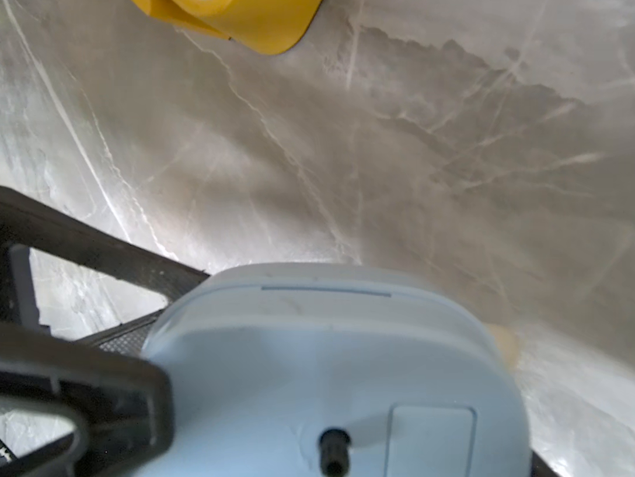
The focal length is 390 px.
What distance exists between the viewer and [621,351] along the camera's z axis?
0.12 metres

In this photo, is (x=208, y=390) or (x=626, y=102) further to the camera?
(x=626, y=102)

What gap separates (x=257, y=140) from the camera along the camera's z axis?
0.561ft

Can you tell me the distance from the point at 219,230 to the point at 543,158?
13.4cm

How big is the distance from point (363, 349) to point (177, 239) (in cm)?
14.6

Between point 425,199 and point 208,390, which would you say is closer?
point 208,390

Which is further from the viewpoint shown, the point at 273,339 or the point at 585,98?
the point at 585,98

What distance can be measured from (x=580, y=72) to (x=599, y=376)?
0.293ft

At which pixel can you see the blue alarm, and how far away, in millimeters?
(269,366), 77 millimeters

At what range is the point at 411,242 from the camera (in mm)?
148

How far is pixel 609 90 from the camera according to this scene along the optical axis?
0.12 m

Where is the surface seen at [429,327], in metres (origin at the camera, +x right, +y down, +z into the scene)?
(0.022, 0.016, 0.078)

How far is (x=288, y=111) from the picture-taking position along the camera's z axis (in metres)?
0.16

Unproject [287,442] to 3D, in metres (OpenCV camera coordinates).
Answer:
(-0.006, 0.038, 0.079)

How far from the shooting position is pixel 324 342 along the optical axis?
7.7 centimetres

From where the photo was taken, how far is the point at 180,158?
190 millimetres

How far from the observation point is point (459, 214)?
0.459ft

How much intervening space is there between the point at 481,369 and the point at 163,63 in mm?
183
